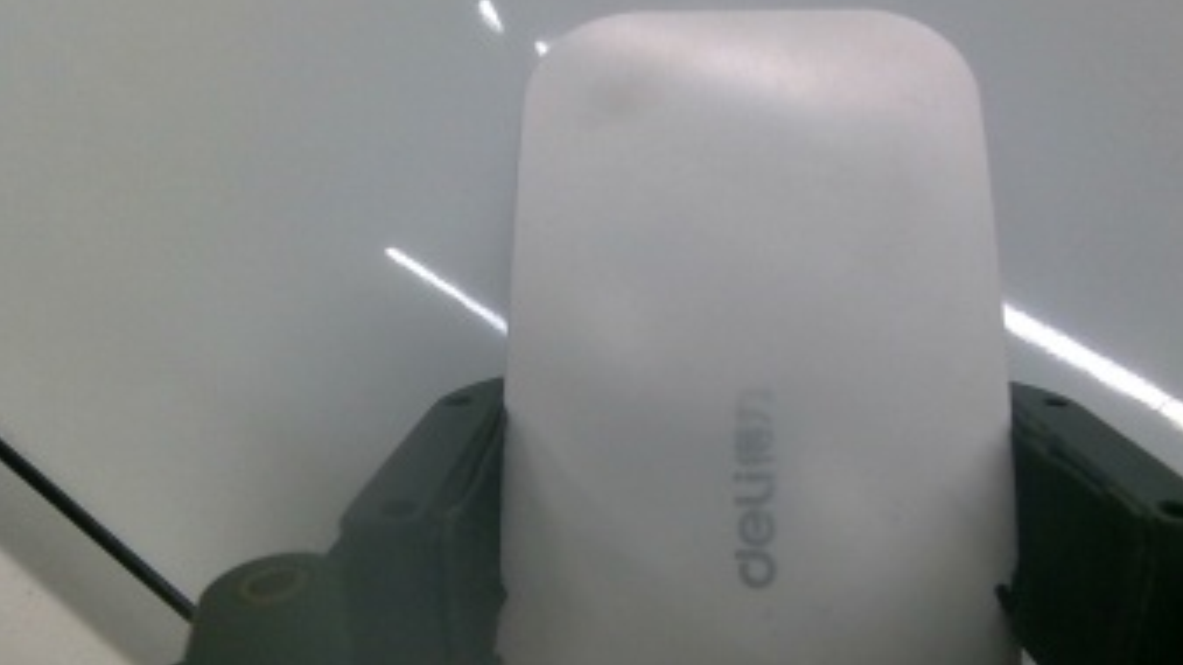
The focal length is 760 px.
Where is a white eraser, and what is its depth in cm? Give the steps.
Location: (757, 649)
Opposite edges: (509, 407), (1006, 407)
Apparent size = 1006 - 509 = 497 px
True size ≈ 5.9 cm
Depth = focal length × true size / apparent size = 760 × 5.9 / 497 = 9.0 cm
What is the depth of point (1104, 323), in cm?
12.1
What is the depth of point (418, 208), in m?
0.135
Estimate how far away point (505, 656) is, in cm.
8.7
